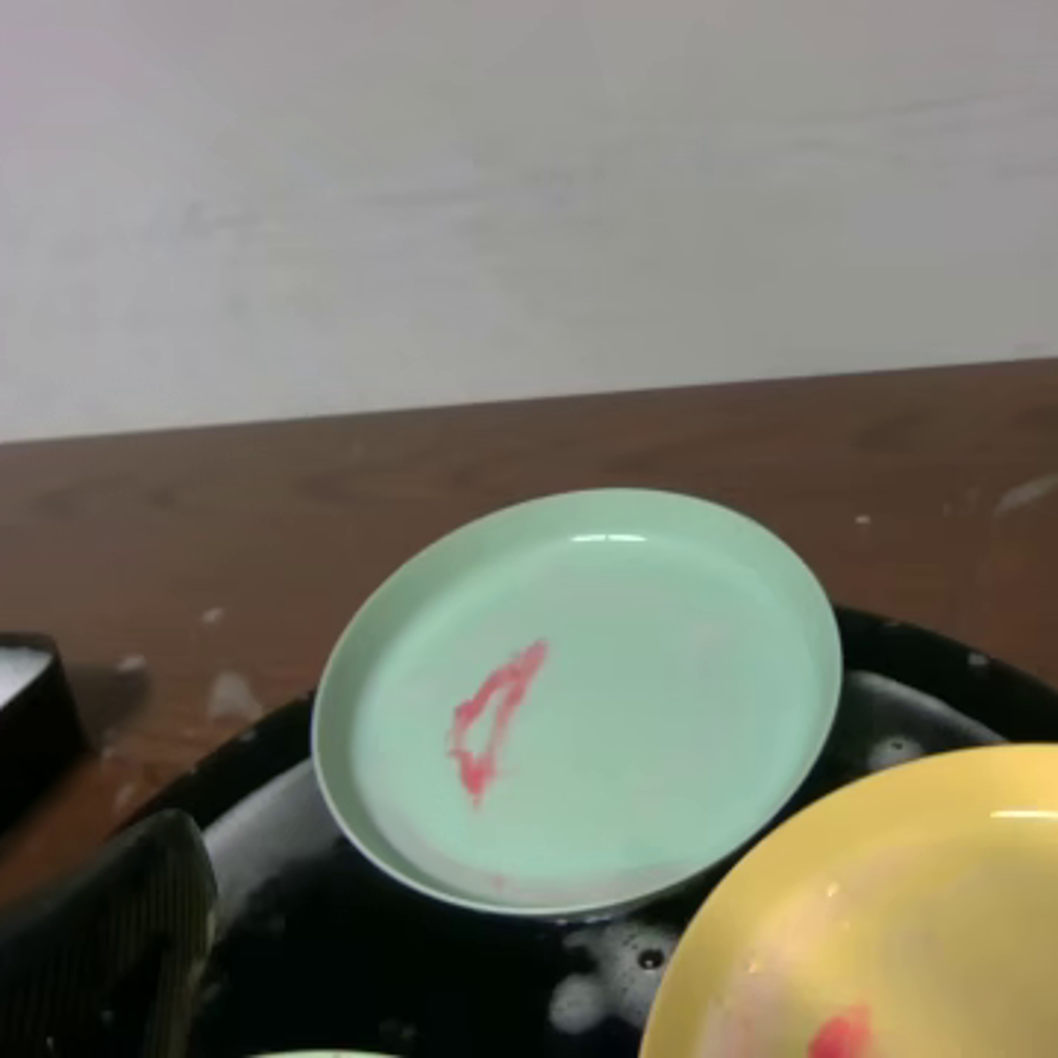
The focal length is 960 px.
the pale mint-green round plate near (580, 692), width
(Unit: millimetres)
183mm
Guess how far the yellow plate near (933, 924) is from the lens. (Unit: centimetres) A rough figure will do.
26cm
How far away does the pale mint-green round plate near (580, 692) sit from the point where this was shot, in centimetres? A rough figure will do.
35cm
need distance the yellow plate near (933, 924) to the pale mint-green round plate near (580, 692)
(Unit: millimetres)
146mm
